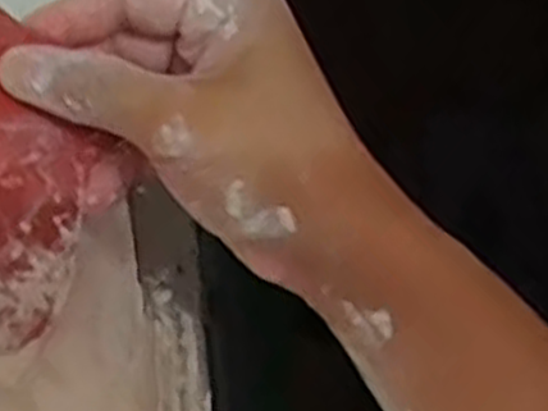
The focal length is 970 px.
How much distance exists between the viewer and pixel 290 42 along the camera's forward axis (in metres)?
0.331

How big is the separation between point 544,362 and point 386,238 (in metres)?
0.078

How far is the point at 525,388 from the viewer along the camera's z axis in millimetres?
332

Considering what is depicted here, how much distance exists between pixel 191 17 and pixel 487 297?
0.139 meters

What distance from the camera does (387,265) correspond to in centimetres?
31.6

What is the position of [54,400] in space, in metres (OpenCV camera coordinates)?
(-0.083, 0.074, 0.370)

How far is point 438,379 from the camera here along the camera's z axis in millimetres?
330

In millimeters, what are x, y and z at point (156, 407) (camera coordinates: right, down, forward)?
(-50, 86, 411)

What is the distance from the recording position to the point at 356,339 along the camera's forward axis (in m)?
0.341

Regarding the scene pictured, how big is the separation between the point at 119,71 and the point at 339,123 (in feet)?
0.241

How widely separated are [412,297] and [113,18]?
0.137 m

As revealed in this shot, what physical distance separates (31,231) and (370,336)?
123 mm

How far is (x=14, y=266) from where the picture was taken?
34.0 centimetres

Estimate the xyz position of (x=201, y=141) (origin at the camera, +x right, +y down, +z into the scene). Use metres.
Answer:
(-0.022, -0.020, 0.304)

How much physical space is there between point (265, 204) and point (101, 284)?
0.108 metres

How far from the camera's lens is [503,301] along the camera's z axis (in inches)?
13.27

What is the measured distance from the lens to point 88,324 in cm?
38.2

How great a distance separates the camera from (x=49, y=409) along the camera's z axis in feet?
1.206
